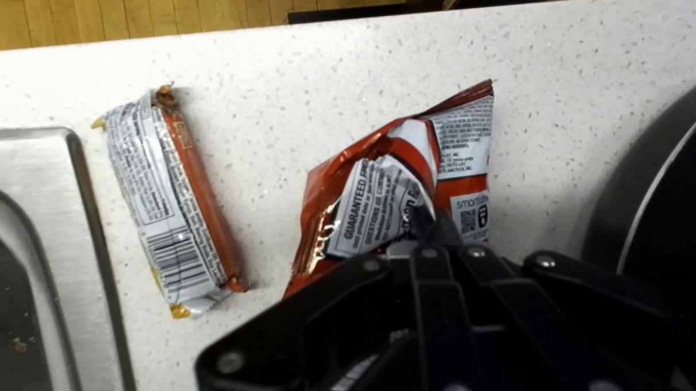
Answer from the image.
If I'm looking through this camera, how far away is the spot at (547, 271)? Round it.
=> 0.11 m.
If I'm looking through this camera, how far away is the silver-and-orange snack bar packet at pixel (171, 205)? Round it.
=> 0.21 m.
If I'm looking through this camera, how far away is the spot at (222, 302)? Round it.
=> 0.25 m.
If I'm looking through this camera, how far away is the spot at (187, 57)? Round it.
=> 0.23 m.
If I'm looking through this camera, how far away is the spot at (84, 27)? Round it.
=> 1.04 m.
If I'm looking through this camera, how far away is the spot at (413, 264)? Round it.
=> 0.12 m.
